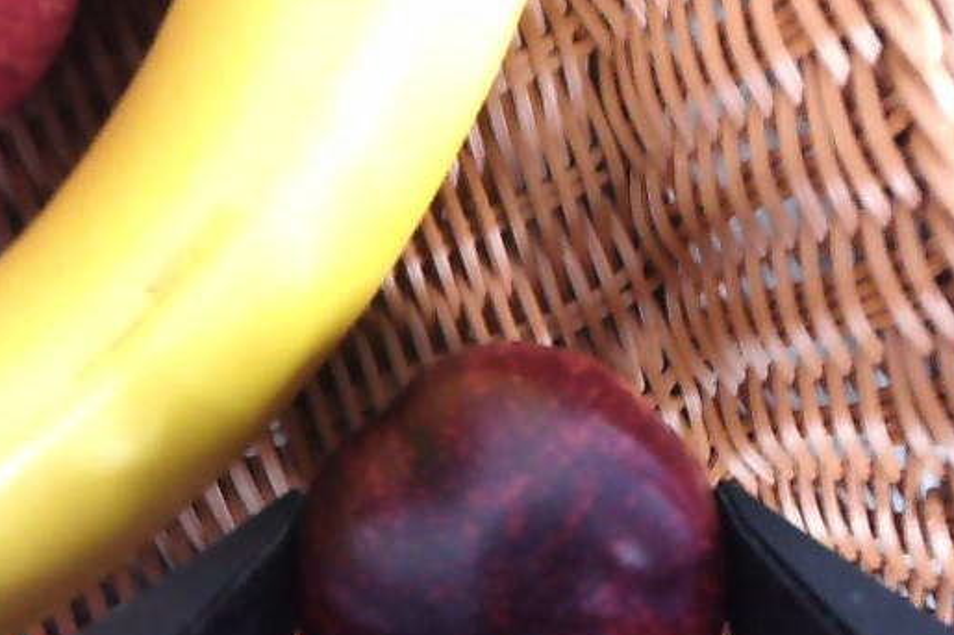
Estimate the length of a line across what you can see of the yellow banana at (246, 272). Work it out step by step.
Actual span ≈ 4.0 cm
Endpoints: (84, 159), (338, 336)
Span in pixels = √((338 − 84)² + (336 − 159)²) = 310 px
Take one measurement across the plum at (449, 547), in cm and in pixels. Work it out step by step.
Actual span ≈ 5.2 cm
Endpoints: (299, 547), (721, 547)
Span in pixels = 721 − 299 = 422 px
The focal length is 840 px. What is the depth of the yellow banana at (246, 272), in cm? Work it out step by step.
Distance from the camera = focal length × actual span / span in pixels = 840 × 4.0 / 310 = 10.8 cm
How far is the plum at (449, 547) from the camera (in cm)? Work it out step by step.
Distance from the camera = focal length × actual span / span in pixels = 840 × 5.2 / 422 = 10.4 cm
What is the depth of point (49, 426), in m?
0.097
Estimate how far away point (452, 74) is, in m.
0.107
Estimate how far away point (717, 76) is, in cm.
12.9
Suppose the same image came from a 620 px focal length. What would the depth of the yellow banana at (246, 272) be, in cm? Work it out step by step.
Distance from the camera = focal length × actual span / span in pixels = 620 × 4.0 / 310 = 8.0 cm
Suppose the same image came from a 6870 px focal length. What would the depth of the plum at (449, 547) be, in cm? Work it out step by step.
Distance from the camera = focal length × actual span / span in pixels = 6870 × 5.2 / 422 = 84.7 cm
